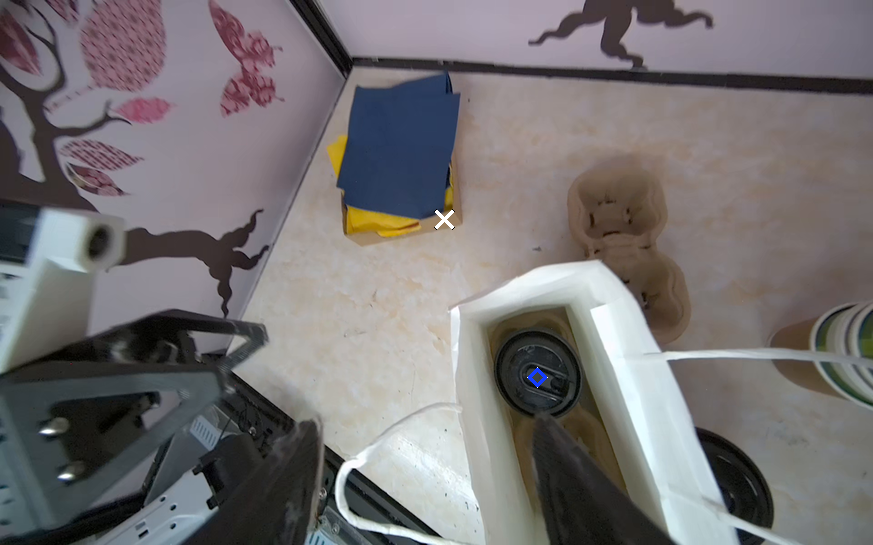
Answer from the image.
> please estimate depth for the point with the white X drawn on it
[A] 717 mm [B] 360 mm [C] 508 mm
C
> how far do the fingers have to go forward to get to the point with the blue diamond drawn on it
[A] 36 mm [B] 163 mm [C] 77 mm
B
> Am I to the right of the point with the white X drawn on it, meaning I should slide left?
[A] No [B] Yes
A
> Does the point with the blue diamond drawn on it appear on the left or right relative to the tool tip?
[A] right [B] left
A
